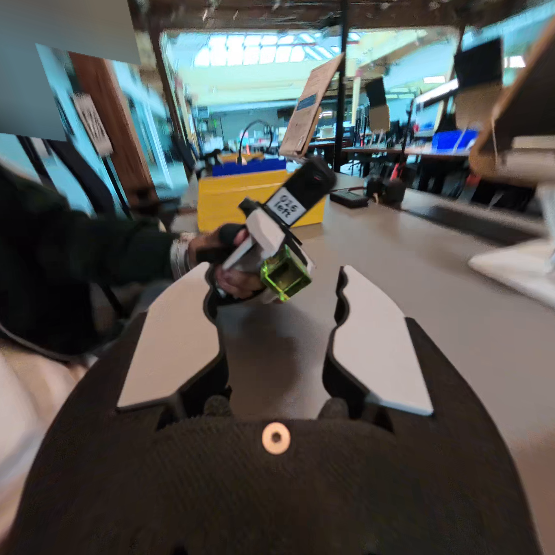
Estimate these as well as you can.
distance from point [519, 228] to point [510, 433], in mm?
Roughly 463 mm in a straight line.

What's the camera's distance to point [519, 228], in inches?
17.6 in or so.

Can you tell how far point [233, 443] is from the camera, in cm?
Point [233, 443] sits about 4.9 cm away.

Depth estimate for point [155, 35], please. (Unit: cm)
Maybe 435.8 cm.

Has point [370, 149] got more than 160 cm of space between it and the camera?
yep

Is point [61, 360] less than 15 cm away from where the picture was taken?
nope

